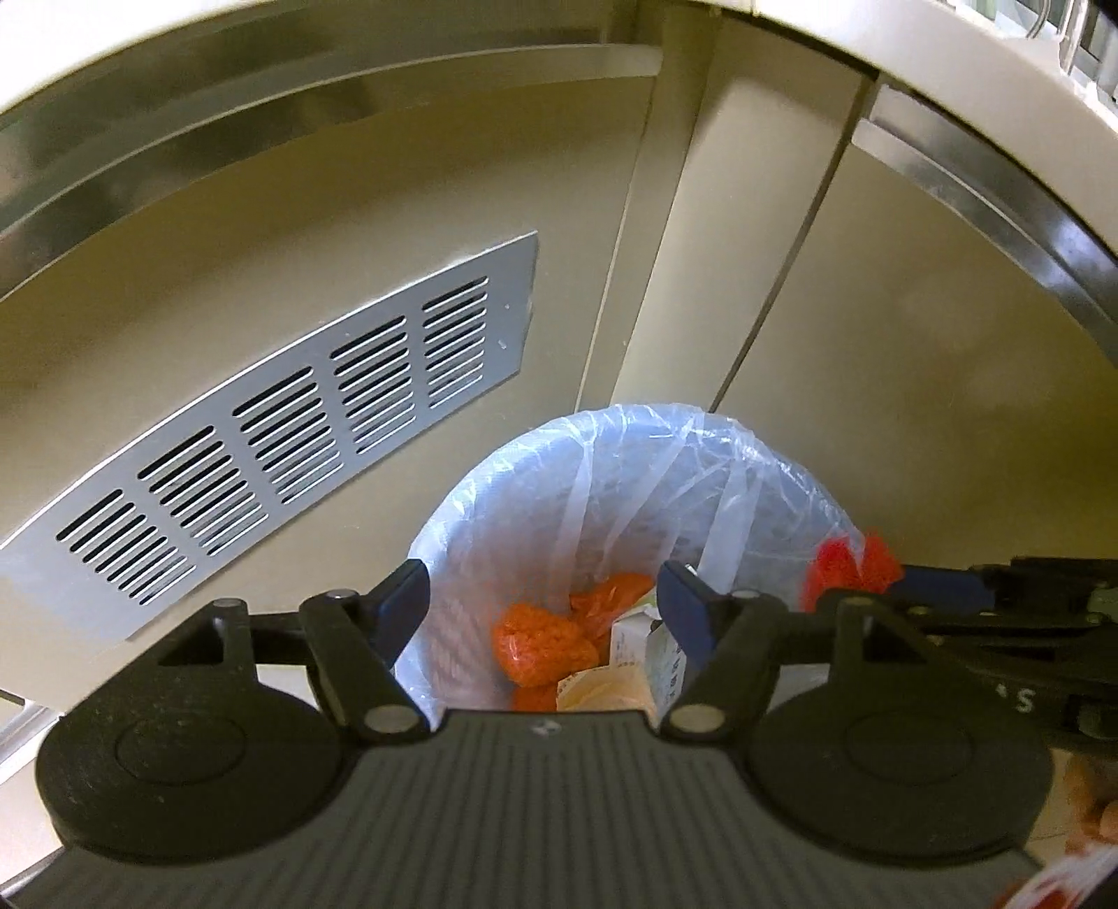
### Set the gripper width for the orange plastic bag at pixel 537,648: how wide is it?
My estimate is 5.6 centimetres.

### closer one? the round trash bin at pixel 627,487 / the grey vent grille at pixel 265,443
Looks like the grey vent grille.

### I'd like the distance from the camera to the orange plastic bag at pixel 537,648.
The depth is 30.2 centimetres.

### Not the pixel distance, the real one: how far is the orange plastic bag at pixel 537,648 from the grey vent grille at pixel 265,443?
~20.9 centimetres

